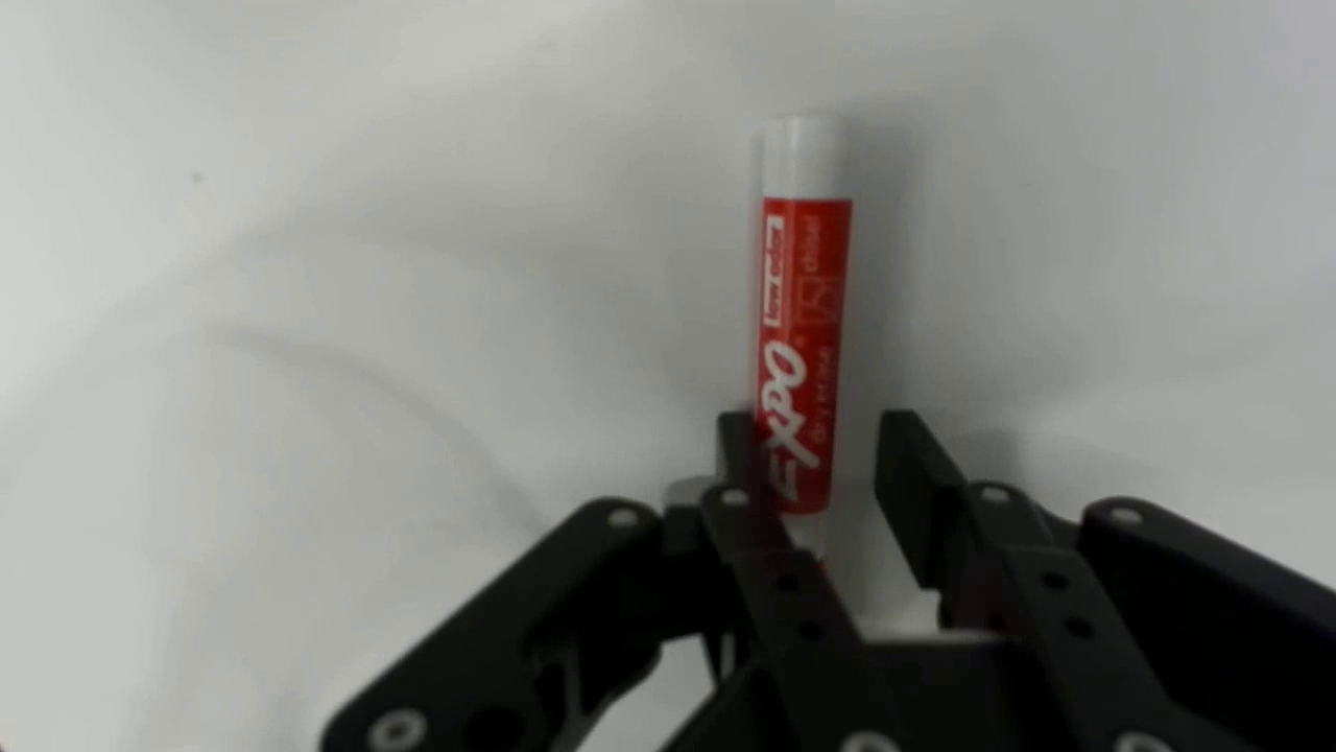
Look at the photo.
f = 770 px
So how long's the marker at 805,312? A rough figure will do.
8 cm.

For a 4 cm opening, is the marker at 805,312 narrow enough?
Yes.

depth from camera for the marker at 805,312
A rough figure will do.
14 cm.

